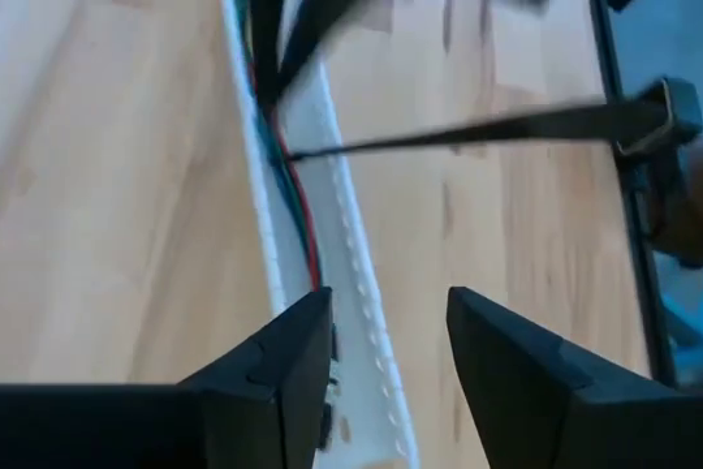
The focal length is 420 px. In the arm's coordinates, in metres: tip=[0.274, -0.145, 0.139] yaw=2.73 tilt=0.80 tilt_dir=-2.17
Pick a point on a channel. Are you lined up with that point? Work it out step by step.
Channel: at (361, 326)
Spot straight below the gripper: (320, 377)
Gap right in the image: about 0.023 m
Gap up in the image: about 0.027 m
Image right, in the arm's axes = (cos(yaw), sin(yaw)) = (cos(2.73), sin(2.73)) = (-0.916, 0.400)
Image up, in the arm's axes = (-sin(yaw), cos(yaw)) = (-0.400, -0.916)
Move = gap right * image right + gap up * image up = 0.023 * (-0.916, 0.400) + 0.027 * (-0.400, -0.916) = (-0.032, -0.016) m
Goal = tip + move = (0.274, -0.145) + (-0.032, -0.016) = (0.242, -0.161) m
Distance to move = sqrt((-0.032)^2 + (-0.016)^2) = 0.036 m
Lined up (within 0.02 m)? 0.036 >= 0.02, so no
